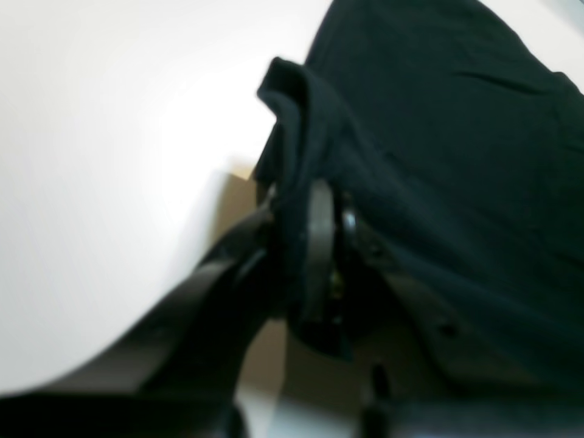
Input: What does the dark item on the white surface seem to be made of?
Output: Soft fabric.
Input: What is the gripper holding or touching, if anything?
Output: It seems to be holding a bunched-up fold of dark cloth, though the gripper itself is too dark and blurry to see clearly.
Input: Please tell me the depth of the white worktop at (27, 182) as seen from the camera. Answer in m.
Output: 0.179
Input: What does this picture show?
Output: A close-up of a dark, bluish-black piece of cloth, partly bunched up and partly lying flat on a white surface, with blurry dark shapes in the foreground.
